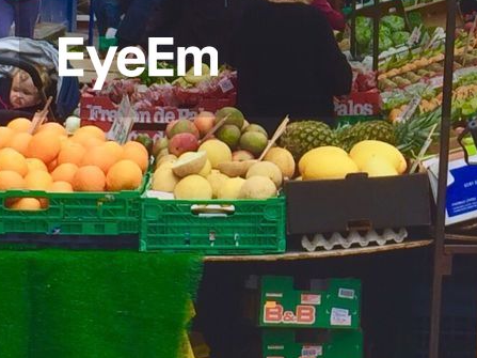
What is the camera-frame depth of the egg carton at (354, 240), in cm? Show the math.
Edge pixels: (300, 245), (408, 235)
Real span parallel to the image plane ≈ 37.5 cm
Span in pixels = √((408 − 300)² + (245 − 235)²) = 108 px
Focal length ≈ 1630 px
Depth = focal length × real span ÷ span in pixels = 1630 × 37.5 ÷ 108 = 566.0 cm
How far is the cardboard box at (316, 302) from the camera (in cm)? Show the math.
Edge pixels: (258, 300), (361, 304)
Real span parallel to the image plane ≈ 35.8 cm
Span in pixels = √((361 − 258)² + (304 − 300)²) = 103 px
Depth = focal length × real span ÷ span in pixels = 1630 × 35.8 ÷ 103 = 566.5 cm
